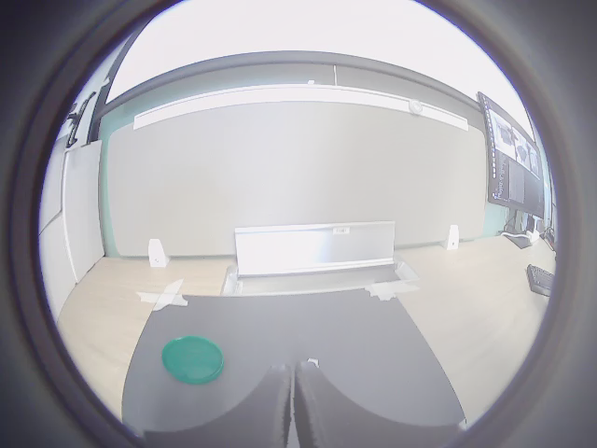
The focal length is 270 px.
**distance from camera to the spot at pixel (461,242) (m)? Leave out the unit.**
0.580

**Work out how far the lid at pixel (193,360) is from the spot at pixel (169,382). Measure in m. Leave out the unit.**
0.057

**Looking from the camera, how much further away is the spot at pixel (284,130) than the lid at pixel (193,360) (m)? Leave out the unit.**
0.211

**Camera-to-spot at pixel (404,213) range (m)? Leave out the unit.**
0.530

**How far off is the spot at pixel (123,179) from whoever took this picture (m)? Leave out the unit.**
0.459

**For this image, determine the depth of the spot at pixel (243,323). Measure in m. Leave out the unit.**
0.348

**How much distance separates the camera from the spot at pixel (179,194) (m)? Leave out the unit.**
0.485

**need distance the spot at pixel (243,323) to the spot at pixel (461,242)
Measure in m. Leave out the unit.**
0.573

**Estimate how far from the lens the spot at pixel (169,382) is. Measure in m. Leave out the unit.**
0.210

